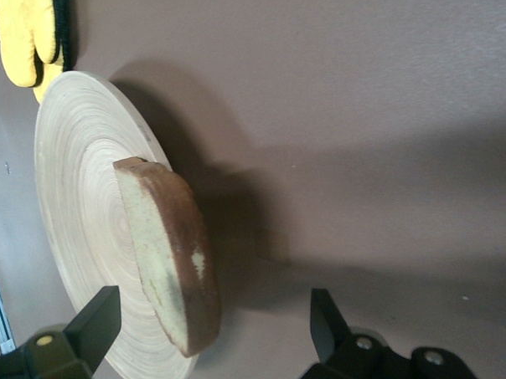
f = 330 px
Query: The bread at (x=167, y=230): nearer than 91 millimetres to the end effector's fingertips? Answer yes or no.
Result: Yes.
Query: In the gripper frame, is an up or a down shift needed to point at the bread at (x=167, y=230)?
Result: Up.
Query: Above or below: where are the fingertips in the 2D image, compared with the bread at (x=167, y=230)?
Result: Below.
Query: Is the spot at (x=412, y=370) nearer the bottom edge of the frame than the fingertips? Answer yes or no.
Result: Yes.
